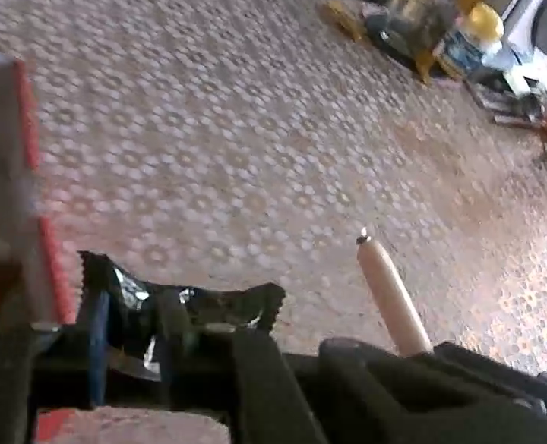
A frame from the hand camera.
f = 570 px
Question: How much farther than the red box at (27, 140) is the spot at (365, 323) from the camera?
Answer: 170 mm

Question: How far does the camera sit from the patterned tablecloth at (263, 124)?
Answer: 532 mm

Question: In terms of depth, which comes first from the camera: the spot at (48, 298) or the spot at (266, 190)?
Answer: the spot at (48, 298)

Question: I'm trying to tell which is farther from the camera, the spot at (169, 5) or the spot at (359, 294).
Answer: the spot at (169, 5)

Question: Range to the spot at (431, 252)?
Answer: 530 mm

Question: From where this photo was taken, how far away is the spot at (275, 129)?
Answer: 536 mm

